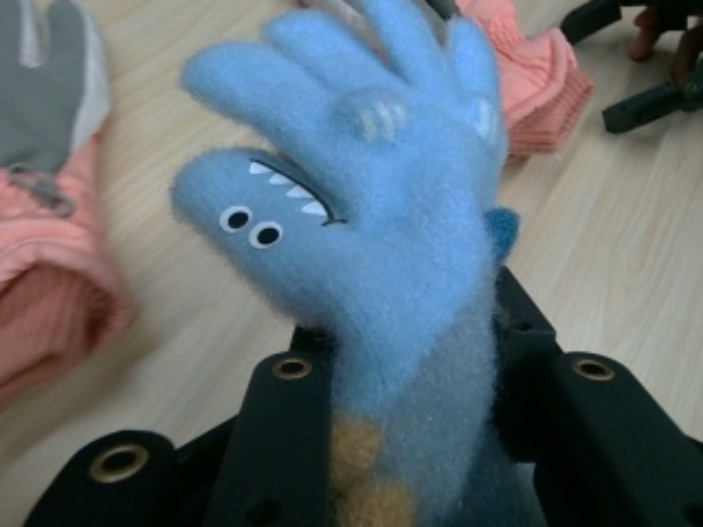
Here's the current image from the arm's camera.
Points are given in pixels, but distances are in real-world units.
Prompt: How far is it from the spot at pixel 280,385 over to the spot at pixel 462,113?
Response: About 66 millimeters

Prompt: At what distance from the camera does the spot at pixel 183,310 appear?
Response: About 212 millimeters

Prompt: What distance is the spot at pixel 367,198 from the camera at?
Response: About 86 millimeters

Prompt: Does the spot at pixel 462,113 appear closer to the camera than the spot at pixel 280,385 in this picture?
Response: No

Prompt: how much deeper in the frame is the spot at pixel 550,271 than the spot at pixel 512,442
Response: About 169 millimeters

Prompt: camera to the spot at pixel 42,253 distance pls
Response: About 160 millimeters

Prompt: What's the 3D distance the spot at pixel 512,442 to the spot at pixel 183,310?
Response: About 166 millimeters

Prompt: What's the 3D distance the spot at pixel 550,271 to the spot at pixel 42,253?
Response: About 226 millimeters

